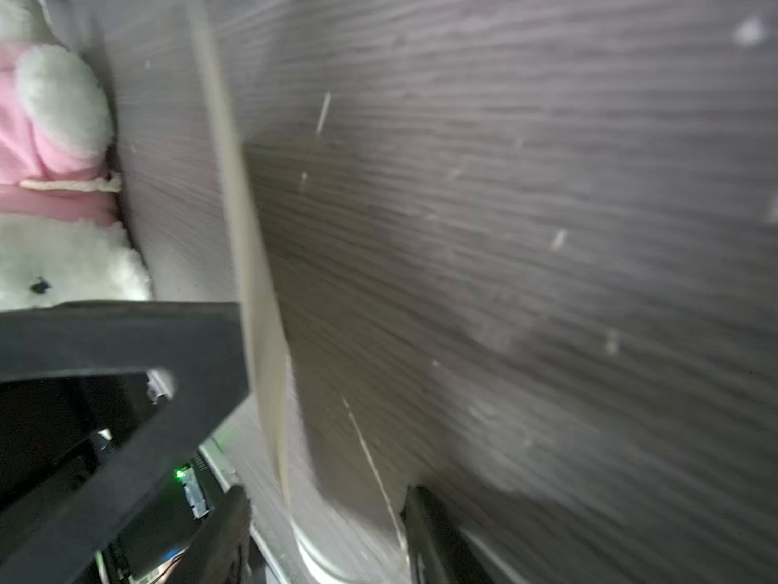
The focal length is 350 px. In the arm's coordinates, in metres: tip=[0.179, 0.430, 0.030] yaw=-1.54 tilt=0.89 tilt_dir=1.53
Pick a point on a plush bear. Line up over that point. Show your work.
Plush bear: pixel (45, 251)
Going straight down, the gripper lands at: (375, 475)
Error right in the picture ≈ -0.268 m
Error up in the picture ≈ 0.016 m
Picture right, in the arm's axes = (cos(yaw), sin(yaw)) = (cos(-1.54), sin(-1.54)) = (0.031, -1.000)
Picture up, in the arm's axes = (-sin(yaw), cos(yaw)) = (1.000, 0.031)
Move = error right × picture right + error up × picture up = -0.268 × (0.031, -1.000) + 0.016 × (1.000, 0.031) = (0.008, 0.268) m
New position = tip + move = (0.179, 0.430) + (0.008, 0.268) = (0.187, 0.698) m
Distance to move = √(0.008² + 0.268²) = 0.268 m
Lined up before moving (within 0.02 m)? 0.268 ≥ 0.02, so no
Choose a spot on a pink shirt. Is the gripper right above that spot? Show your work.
Pink shirt: pixel (28, 156)
Going straight down, the gripper lands at: (375, 475)
Error right in the picture ≈ -0.269 m
Error up in the picture ≈ 0.075 m
Picture right, in the arm's axes = (cos(yaw), sin(yaw)) = (cos(-1.54), sin(-1.54)) = (0.031, -1.000)
Picture up, in the arm's axes = (-sin(yaw), cos(yaw)) = (1.000, 0.031)
Move = error right × picture right + error up × picture up = -0.269 × (0.031, -1.000) + 0.075 × (1.000, 0.031) = (0.067, 0.271) m
New position = tip + move = (0.179, 0.430) + (0.067, 0.271) = (0.246, 0.701) m
Distance to move = √(0.067² + 0.271²) = 0.279 m
Lined up (within 0.02 m)? 0.279 ≥ 0.02, so no
